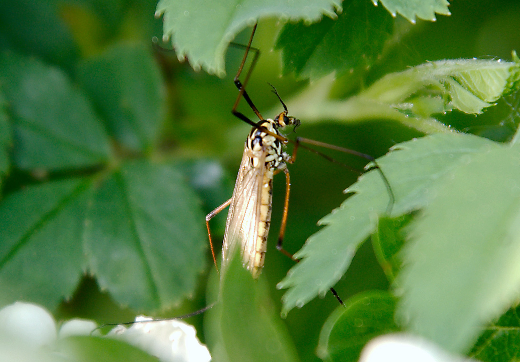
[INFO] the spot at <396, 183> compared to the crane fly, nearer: spot at <396, 183>
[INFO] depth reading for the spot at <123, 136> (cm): 9.6
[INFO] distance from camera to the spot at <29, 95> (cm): 9.1
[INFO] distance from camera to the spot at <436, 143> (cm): 6.0
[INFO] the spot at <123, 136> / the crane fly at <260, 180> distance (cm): 2.3
